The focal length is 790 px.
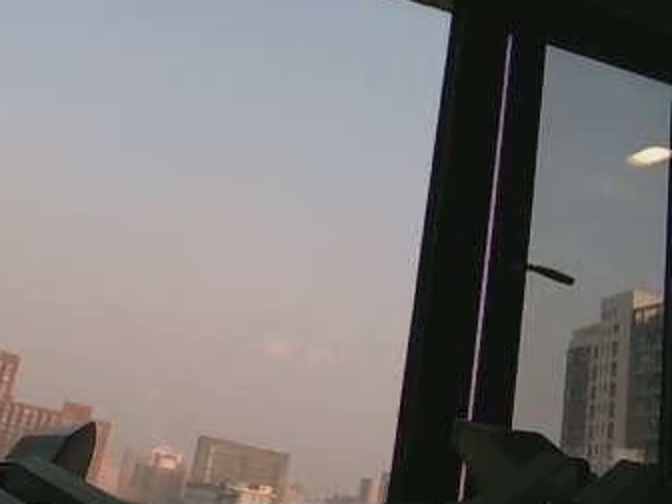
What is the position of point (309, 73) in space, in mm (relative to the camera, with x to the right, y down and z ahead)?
(-58, -362, 1602)

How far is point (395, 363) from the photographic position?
58.56 inches

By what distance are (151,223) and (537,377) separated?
79.8 centimetres

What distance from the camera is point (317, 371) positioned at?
143.0 centimetres

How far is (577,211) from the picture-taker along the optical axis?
1.708m

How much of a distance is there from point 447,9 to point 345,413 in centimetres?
91.4

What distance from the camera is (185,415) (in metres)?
1.326

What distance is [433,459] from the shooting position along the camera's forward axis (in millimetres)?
1454

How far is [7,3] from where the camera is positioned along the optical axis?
56.22 inches

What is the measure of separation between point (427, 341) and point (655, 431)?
1.658ft

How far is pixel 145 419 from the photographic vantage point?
1303 millimetres

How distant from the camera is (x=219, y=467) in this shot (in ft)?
4.340

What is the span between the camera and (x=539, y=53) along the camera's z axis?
1.760 m

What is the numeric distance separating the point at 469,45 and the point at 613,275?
0.566 meters

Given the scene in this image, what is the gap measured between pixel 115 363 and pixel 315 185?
51.5cm

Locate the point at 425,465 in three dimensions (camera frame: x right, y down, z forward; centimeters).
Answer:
(15.7, 38.5, 144.7)

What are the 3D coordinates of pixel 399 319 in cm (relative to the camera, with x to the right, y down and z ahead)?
(11.5, 12.7, 151.5)

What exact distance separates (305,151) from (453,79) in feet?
1.229
